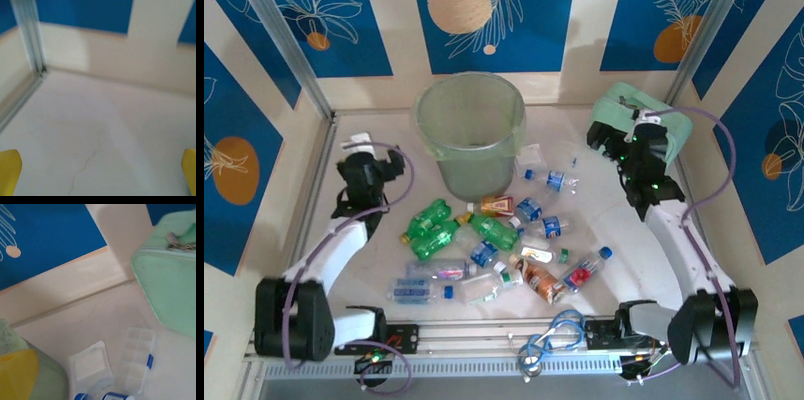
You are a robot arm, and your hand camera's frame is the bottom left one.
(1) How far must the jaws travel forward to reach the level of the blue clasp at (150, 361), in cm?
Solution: 18.4
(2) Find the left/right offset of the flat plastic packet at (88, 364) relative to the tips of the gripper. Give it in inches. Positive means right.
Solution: -3.4
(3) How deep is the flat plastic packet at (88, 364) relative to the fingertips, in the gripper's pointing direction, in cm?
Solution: 22.0
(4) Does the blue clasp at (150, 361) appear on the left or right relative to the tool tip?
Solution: right
